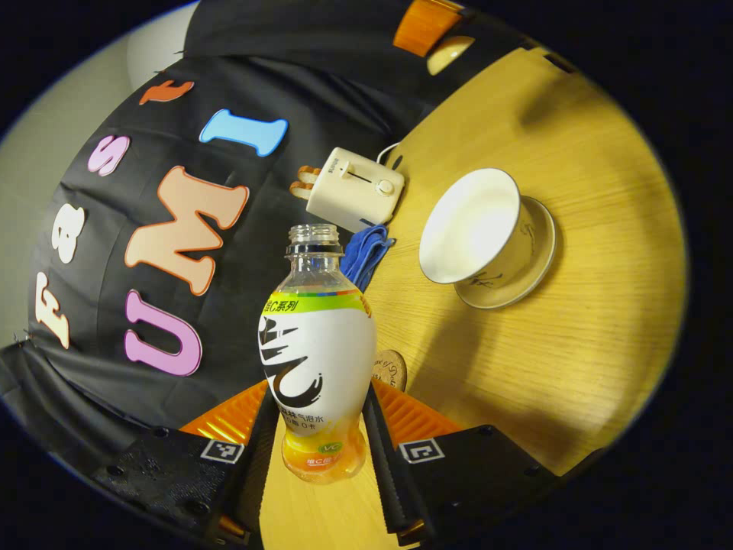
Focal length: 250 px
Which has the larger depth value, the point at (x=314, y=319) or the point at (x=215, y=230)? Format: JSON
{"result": "point at (x=215, y=230)"}

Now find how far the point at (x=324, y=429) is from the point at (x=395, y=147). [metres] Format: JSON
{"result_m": 0.784}

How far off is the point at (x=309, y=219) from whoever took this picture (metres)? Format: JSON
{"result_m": 0.642}

